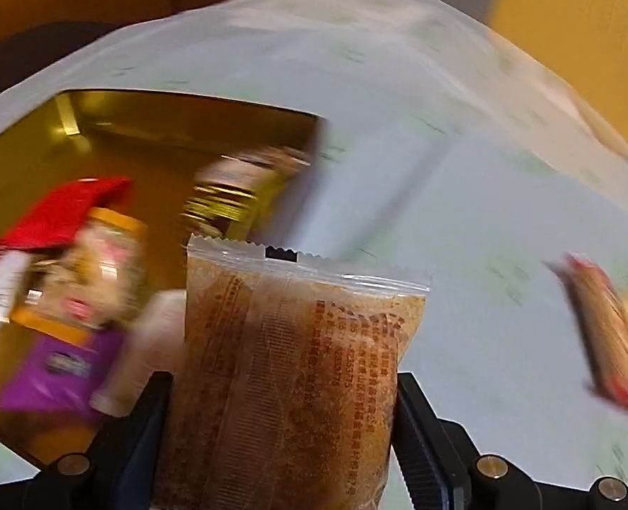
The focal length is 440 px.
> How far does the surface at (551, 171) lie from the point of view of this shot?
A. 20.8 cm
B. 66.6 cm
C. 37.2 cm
C. 37.2 cm
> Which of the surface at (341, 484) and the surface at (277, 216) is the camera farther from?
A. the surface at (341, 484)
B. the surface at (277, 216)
B. the surface at (277, 216)
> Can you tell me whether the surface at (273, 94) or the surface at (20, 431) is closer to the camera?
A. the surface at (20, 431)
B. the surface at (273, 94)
A. the surface at (20, 431)
